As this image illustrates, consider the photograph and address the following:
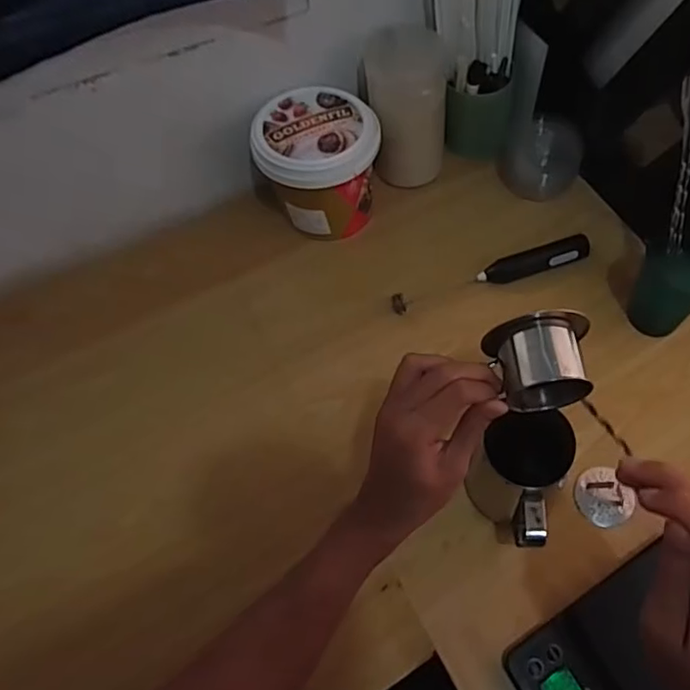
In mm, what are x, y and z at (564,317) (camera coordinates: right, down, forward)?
(163, -20, 421)

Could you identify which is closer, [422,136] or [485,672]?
[485,672]

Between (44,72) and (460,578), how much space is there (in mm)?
572

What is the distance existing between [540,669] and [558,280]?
0.392 meters

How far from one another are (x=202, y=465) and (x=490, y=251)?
0.384m

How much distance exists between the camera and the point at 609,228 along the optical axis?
0.689m

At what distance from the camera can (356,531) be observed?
449 mm

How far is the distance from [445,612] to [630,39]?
580 mm

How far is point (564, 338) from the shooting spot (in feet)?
1.355

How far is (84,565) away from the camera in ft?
2.047

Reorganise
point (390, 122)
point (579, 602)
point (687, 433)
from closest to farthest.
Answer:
1. point (579, 602)
2. point (687, 433)
3. point (390, 122)

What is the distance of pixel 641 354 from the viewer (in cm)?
61.2

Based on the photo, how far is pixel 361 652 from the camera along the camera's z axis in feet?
1.711

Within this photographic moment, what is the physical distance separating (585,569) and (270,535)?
0.293 metres

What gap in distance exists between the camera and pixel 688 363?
23.49 inches

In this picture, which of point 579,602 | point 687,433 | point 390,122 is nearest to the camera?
point 579,602

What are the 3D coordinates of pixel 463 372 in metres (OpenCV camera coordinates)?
(0.086, 0.019, 0.419)

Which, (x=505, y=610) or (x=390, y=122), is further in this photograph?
(x=390, y=122)

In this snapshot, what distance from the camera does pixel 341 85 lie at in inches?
27.54

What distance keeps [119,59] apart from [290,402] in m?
0.355

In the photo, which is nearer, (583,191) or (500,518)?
(500,518)

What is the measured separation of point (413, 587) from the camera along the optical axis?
1.782 feet

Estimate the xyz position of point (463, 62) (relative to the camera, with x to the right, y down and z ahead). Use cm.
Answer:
(13.6, -31.7, 65.4)
